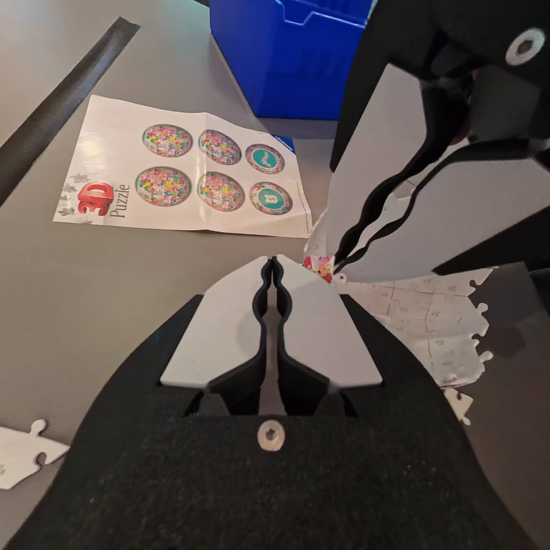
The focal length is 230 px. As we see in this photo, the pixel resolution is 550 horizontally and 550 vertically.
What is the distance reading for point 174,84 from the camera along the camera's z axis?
265 mm

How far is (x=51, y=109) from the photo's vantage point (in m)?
0.203

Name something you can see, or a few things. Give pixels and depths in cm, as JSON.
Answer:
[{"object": "instruction sheet", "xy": [184, 169], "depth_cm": 21.9}, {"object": "blue bin", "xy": [285, 59], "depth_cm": 23.3}]

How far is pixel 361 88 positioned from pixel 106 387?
12.5 cm

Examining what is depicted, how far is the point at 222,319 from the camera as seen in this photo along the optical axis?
0.083 metres

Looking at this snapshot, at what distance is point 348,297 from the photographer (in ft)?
0.307

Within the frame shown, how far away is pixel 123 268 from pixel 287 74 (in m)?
0.258

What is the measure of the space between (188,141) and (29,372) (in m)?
0.224

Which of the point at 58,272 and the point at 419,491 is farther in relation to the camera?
the point at 58,272

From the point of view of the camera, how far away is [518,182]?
2.43 inches

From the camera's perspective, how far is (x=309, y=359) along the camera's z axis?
2.73 inches

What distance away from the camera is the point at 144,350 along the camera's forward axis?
72 mm

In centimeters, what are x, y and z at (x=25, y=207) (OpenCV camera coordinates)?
(-17.7, -4.8, 16.4)

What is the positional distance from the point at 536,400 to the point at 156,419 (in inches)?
14.04

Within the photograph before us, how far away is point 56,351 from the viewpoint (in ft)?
0.450

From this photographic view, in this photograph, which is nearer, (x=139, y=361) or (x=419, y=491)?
(x=419, y=491)

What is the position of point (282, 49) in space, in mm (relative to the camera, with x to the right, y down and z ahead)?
(8, -219, 224)

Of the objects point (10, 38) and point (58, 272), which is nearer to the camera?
point (58, 272)
